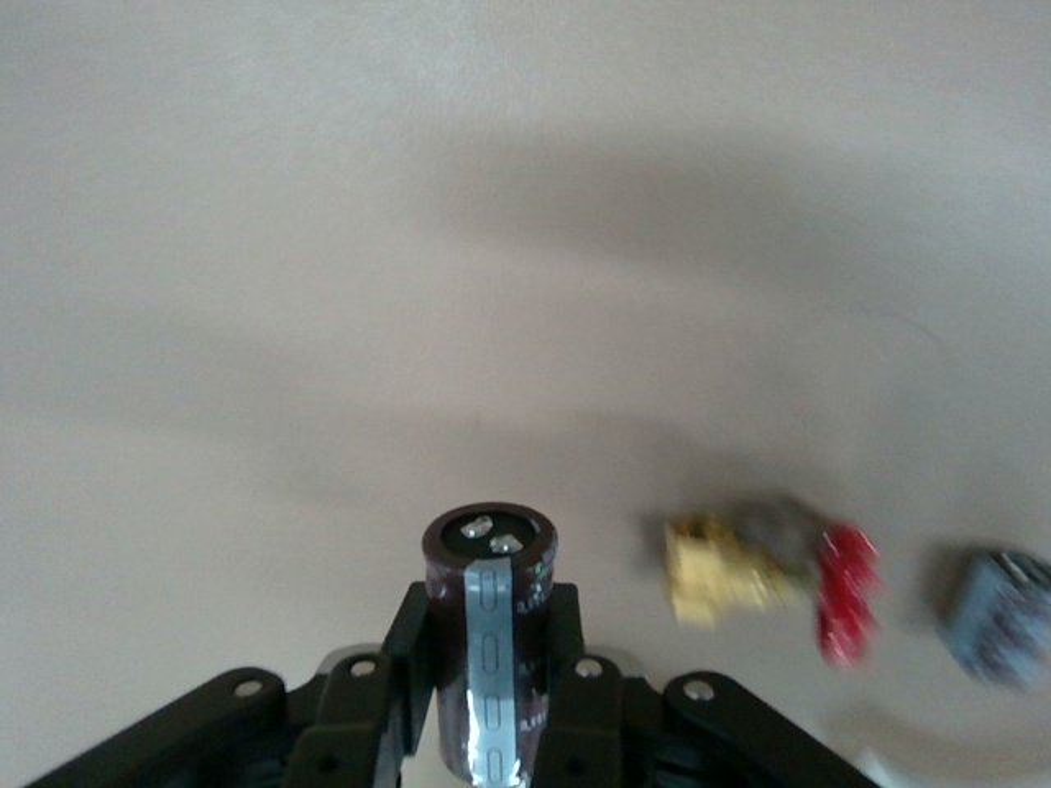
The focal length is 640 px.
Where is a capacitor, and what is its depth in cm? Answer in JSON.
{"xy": [997, 632], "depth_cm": 24.7}
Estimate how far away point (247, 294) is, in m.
0.23
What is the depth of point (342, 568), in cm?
28.1
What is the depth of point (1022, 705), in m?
0.29
